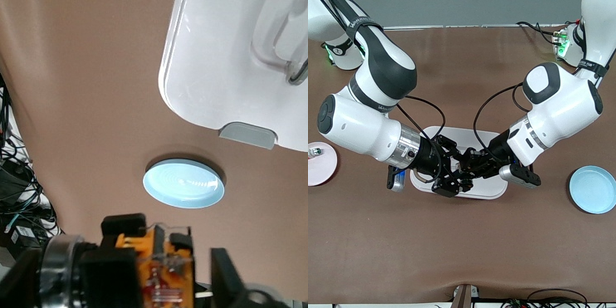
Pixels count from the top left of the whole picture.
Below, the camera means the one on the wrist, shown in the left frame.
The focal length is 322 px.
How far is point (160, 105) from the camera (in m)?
0.579
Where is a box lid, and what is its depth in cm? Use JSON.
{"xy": [236, 49], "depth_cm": 29.6}
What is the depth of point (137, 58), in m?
0.511
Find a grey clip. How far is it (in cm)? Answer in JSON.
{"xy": [247, 134], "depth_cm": 37.2}
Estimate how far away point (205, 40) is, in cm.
29.6
